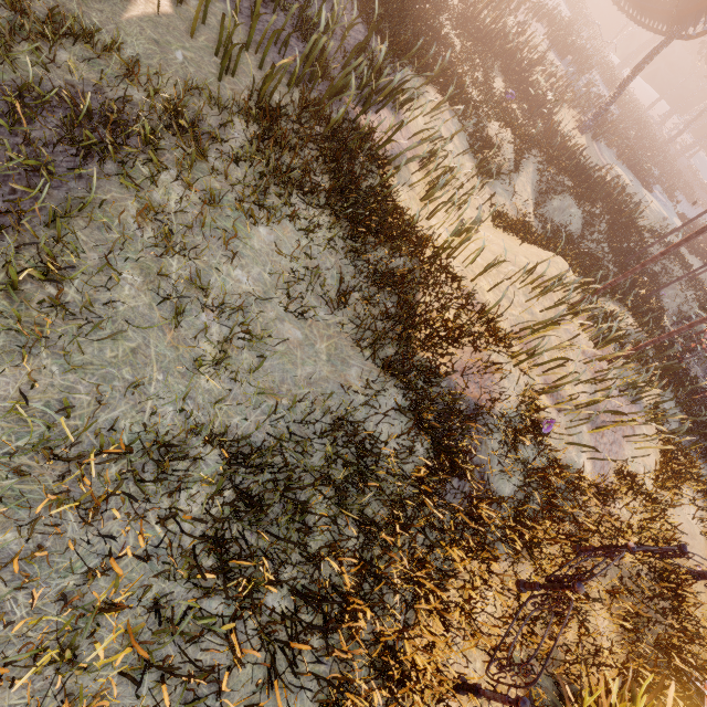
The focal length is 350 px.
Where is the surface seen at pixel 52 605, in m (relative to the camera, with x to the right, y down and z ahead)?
(-2.20, 1.84, 2.58)

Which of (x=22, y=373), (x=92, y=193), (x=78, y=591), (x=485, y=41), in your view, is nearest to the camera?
(x=78, y=591)

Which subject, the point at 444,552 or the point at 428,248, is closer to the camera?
the point at 444,552

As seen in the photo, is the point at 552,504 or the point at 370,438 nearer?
the point at 370,438

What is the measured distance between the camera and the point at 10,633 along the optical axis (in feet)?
7.86

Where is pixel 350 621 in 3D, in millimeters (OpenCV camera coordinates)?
(-32, 3126, 4125)

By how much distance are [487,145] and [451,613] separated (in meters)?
15.3

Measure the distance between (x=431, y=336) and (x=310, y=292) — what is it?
7.79 feet

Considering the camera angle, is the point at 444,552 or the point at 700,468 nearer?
the point at 444,552

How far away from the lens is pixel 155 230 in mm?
4234

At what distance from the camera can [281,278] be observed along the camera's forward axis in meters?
5.48

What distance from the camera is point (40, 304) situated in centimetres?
326

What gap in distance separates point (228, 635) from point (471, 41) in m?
23.4

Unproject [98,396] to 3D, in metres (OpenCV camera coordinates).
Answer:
(-2.39, 0.40, 3.31)

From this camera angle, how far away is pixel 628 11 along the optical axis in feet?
93.6

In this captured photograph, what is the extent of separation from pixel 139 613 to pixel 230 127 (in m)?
6.24

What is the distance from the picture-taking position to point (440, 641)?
193 inches

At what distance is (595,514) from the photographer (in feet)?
26.1

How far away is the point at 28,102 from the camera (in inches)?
157

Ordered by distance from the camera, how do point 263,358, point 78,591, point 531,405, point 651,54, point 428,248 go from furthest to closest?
1. point 651,54
2. point 428,248
3. point 531,405
4. point 263,358
5. point 78,591

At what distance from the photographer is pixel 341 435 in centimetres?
495

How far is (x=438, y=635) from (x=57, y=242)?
6.65m

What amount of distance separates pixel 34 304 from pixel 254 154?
372 cm
